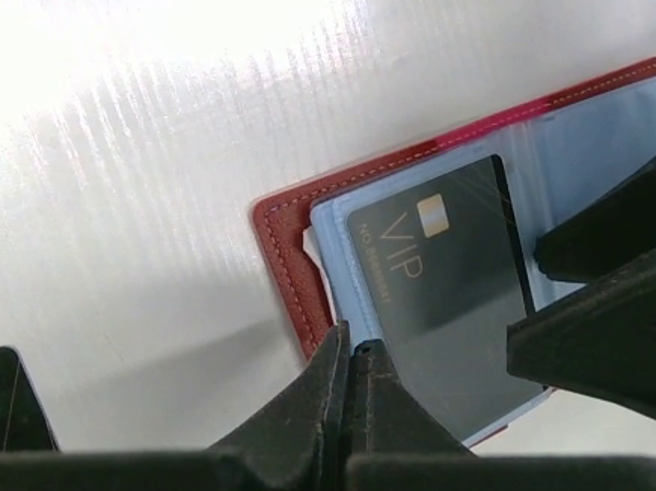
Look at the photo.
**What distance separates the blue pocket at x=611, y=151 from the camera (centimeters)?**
19.6 cm from the camera.

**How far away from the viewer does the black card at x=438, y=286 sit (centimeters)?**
It's 17.6 cm away.

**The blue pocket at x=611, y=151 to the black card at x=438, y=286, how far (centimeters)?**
I'd say 8.1 cm.

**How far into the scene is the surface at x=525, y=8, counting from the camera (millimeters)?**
Estimated at 183 mm.

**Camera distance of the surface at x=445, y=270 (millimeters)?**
176 mm or so.

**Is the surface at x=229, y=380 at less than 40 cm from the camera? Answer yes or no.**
yes

